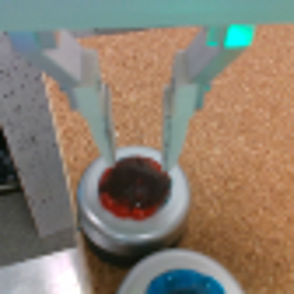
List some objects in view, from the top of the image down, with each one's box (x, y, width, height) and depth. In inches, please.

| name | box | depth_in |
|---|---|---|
| silver round container | [77, 147, 112, 109] | 7.8 |
| dark red round object | [98, 158, 74, 62] | 8.2 |
| silver round container | [119, 248, 126, 46] | 7.0 |

